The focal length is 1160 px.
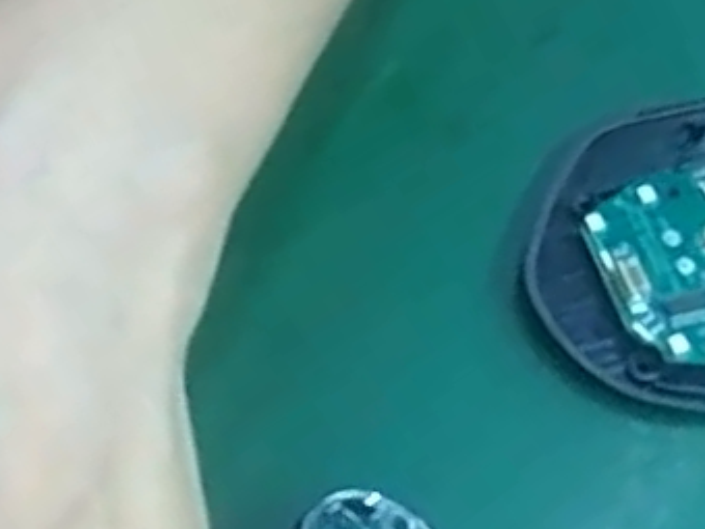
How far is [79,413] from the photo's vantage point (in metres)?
0.144

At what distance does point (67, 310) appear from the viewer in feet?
0.478

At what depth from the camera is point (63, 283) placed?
5.77 inches

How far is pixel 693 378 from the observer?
0.209 m

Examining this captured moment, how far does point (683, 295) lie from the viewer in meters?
0.213

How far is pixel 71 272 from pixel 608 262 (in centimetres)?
10.9

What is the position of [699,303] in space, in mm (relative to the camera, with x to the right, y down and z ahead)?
(65, 7, 213)

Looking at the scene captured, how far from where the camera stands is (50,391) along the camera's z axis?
0.467 feet

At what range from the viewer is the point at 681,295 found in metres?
0.213

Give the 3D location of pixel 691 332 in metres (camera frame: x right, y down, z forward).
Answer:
(0.063, 0.012, 0.209)

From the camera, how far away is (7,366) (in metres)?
0.141

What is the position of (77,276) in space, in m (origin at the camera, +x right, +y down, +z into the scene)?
(-0.033, 0.002, 0.148)

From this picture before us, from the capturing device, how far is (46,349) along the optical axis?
5.64 inches
